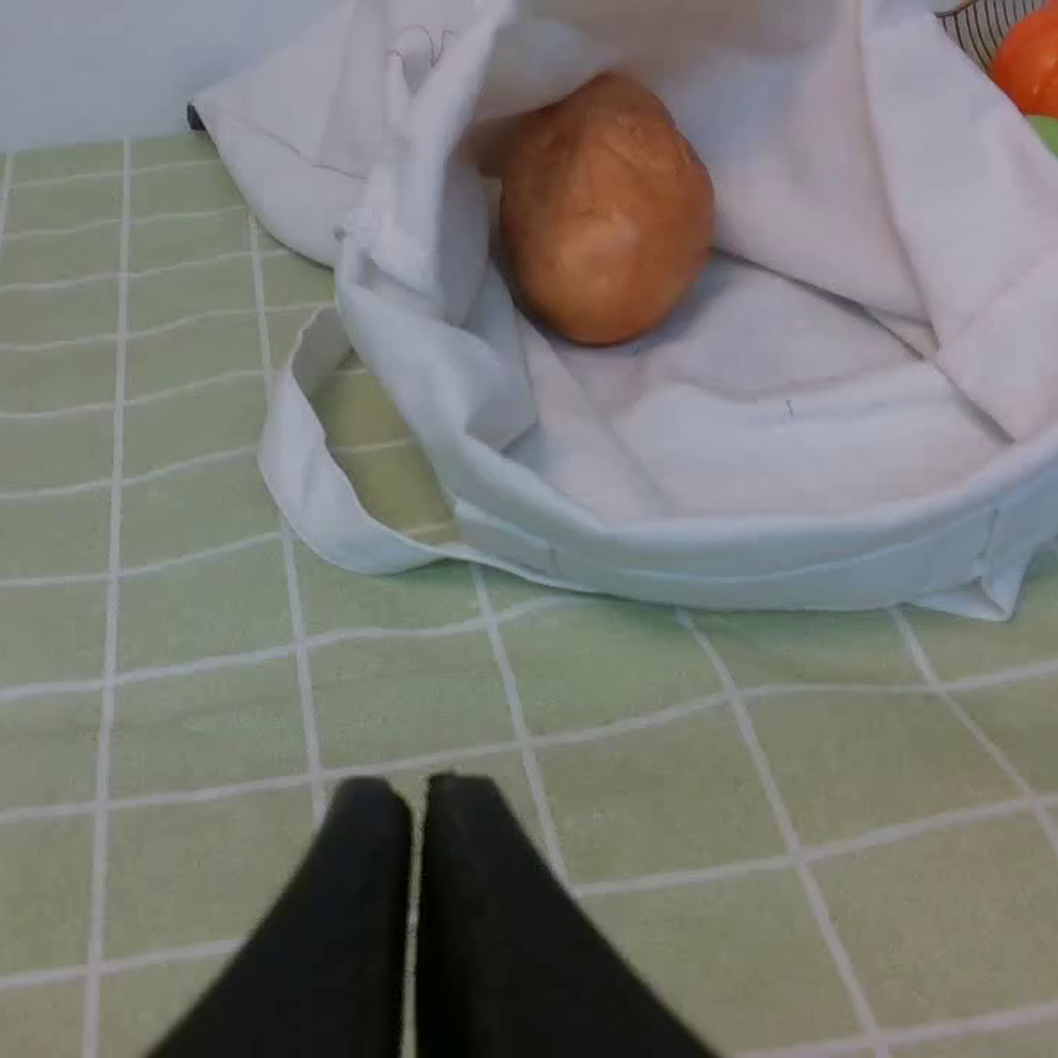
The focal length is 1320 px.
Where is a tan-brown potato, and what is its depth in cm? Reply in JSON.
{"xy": [606, 209], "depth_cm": 37.4}
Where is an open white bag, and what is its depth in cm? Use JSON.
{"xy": [764, 425], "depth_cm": 36.5}
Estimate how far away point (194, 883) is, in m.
0.270
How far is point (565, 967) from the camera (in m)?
0.083
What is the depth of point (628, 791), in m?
0.280
